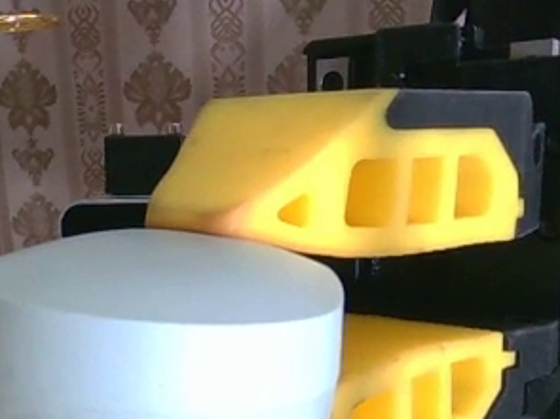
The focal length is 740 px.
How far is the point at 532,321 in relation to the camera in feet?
0.494

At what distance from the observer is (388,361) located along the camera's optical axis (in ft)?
0.399

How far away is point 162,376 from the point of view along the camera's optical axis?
0.064m

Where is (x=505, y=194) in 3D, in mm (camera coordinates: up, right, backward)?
(2, 39, -135)

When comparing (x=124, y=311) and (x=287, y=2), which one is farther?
(x=287, y=2)

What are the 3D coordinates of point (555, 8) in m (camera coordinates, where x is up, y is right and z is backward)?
(0.055, 0.076, -0.222)

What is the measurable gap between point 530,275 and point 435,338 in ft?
0.110

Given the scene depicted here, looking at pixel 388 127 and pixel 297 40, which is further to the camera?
pixel 297 40

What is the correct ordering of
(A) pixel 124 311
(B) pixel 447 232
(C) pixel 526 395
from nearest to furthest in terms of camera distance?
1. (A) pixel 124 311
2. (B) pixel 447 232
3. (C) pixel 526 395

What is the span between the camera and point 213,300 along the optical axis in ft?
0.237

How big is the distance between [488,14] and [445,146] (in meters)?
0.125

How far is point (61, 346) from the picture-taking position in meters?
0.064

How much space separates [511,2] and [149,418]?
0.197 meters

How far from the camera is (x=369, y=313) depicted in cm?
17.3

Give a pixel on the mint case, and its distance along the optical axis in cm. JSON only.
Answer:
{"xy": [143, 385], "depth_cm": 6.3}

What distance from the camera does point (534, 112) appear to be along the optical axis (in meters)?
0.153

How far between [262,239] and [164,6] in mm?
632

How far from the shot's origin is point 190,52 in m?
0.698
